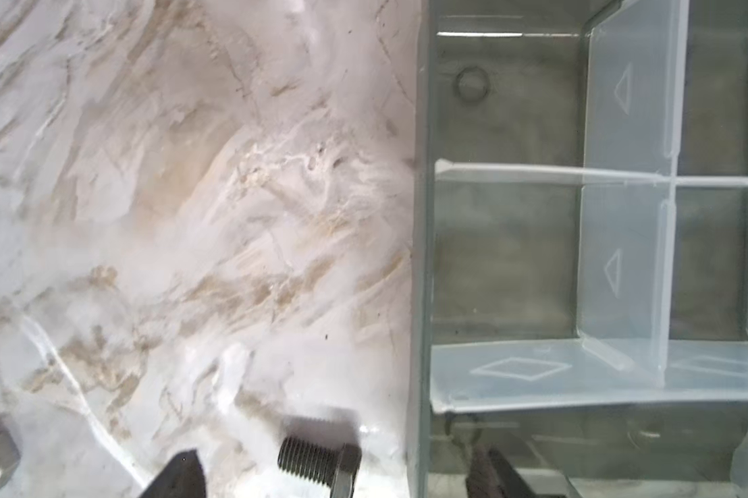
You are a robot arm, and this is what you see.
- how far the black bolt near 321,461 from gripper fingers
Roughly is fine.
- Approximately 11 cm.
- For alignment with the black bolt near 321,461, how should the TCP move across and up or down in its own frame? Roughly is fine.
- Left by 1 cm; down by 8 cm.
